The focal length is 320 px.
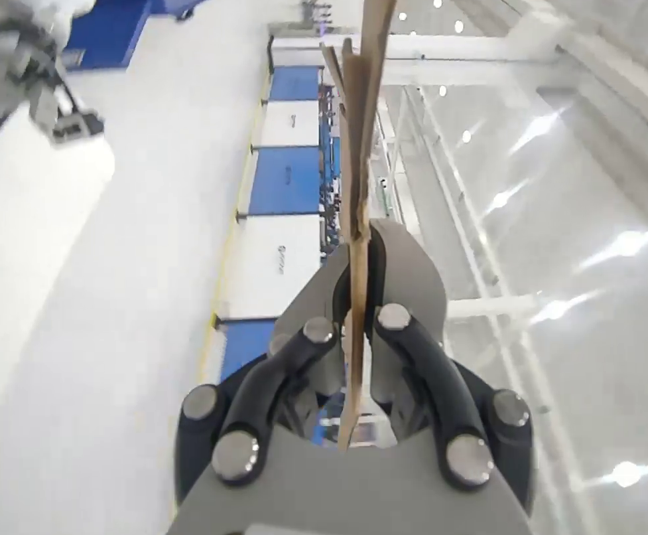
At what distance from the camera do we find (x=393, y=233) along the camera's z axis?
0.110 meters

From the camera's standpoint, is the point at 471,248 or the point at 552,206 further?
the point at 471,248

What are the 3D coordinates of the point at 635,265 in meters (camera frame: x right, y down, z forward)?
(3.073, -0.011, 2.824)

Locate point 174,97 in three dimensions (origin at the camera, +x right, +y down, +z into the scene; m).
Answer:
(-1.278, -1.468, 2.665)

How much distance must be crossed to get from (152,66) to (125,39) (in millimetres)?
2050

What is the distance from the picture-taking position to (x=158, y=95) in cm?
239.1

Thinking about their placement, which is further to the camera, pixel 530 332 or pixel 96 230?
pixel 530 332

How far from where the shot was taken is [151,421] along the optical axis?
7.913 ft

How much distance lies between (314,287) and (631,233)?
416.2 centimetres

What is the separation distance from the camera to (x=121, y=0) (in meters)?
0.733

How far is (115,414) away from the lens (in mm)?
1996

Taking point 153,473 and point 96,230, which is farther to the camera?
point 153,473

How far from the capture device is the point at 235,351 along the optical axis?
3.406m

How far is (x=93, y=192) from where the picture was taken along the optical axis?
2.481 feet

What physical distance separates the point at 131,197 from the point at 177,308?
42.93 inches

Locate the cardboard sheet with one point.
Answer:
(365,125)

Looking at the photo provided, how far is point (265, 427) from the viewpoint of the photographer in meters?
0.067

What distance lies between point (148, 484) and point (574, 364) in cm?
419.7
